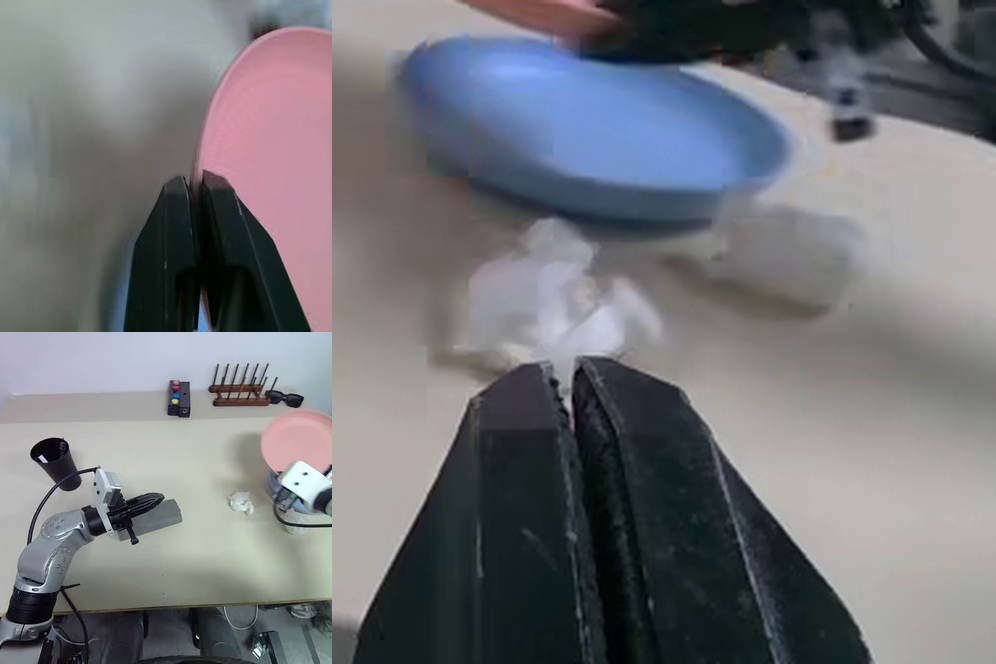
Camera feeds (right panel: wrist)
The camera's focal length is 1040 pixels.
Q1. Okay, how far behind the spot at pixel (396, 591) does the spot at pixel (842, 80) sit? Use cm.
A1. 26.4 cm.

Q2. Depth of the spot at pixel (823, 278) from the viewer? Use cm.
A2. 40.8 cm.

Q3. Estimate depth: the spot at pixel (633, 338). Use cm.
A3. 36.0 cm.

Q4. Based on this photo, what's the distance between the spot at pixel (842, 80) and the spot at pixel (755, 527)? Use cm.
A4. 27.6 cm.

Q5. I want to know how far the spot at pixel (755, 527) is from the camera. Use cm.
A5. 7.3 cm.

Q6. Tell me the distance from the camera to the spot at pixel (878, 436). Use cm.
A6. 35.3 cm.

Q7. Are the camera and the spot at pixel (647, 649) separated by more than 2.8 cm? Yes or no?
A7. Yes.

